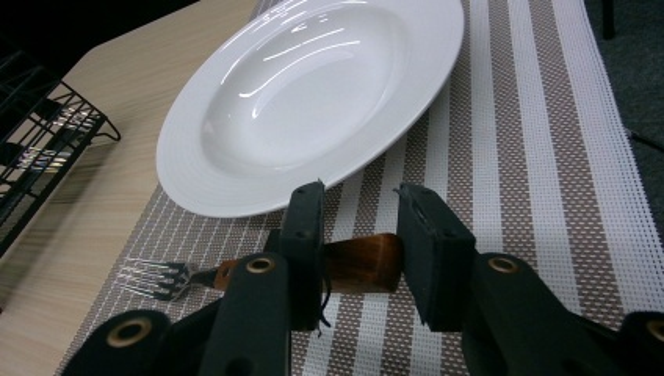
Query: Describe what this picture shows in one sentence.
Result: A black gripper is at the wooden handle of a fork on a striped placemat, next to a white plate, with a black wire rack on the wooden table to the left.
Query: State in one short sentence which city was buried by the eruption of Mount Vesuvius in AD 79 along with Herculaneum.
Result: Pompeii was buried by the eruption along with Herculaneum.
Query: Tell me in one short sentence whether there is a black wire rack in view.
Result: Yes, there is a black wire rack at the left.
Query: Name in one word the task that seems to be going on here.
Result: Tableware-arranging
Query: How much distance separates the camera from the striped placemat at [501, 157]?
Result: 16.0 cm
